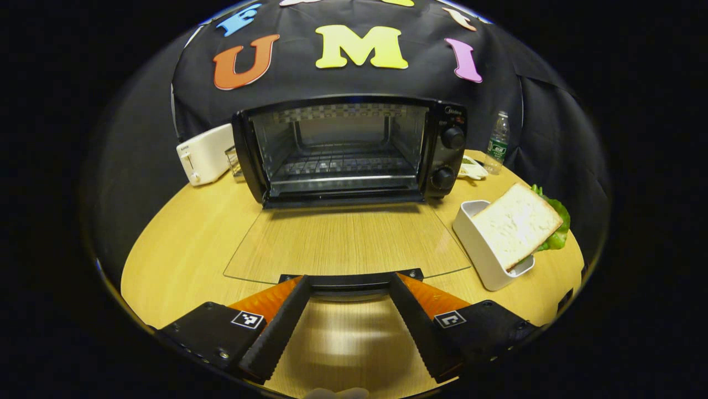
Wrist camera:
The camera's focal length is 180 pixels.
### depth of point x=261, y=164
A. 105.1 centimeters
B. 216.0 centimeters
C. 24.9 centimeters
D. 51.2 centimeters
C

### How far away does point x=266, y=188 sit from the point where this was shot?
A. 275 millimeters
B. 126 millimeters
A

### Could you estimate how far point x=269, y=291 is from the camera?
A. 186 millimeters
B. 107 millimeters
B

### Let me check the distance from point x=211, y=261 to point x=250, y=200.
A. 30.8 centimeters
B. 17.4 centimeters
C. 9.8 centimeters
B

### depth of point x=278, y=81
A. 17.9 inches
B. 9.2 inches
A

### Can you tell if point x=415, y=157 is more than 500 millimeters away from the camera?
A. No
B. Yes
A

